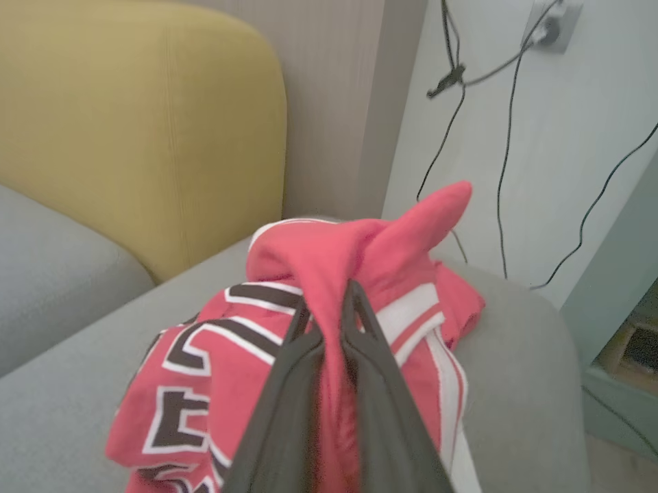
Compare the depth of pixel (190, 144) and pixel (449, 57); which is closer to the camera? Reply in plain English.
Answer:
Pixel (190, 144) is nearer the lens.
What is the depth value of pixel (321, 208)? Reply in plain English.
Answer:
30.3 inches.
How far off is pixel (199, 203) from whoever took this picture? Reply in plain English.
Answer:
21.8 inches.
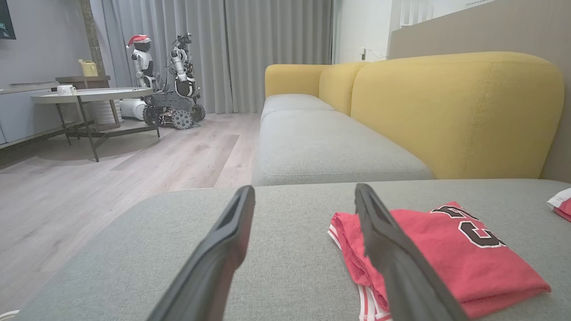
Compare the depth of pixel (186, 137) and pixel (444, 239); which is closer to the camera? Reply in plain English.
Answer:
Pixel (444, 239) is nearer the lens.
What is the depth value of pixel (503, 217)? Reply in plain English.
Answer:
15.7 inches.
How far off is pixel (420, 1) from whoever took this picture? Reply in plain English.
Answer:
68.7 inches.
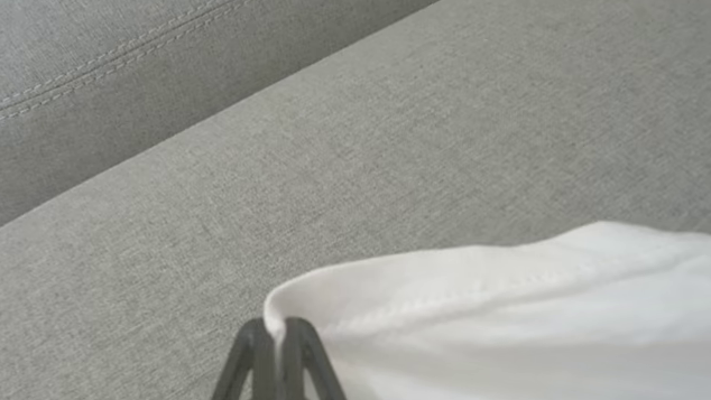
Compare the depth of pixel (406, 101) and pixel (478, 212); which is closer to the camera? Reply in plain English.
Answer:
Pixel (478, 212) is nearer the lens.
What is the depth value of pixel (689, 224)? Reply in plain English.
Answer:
7.1 inches.
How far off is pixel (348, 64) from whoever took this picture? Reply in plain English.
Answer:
9.8 inches.
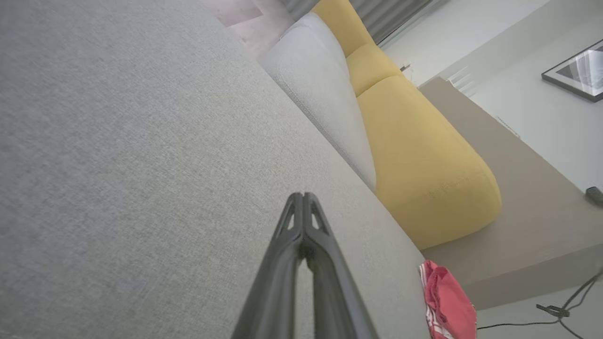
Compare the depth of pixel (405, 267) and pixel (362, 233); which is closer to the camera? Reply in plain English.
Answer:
Pixel (362, 233) is nearer the lens.
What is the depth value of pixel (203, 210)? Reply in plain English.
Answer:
7.4 inches.
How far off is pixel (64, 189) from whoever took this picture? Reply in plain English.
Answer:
5.1 inches.
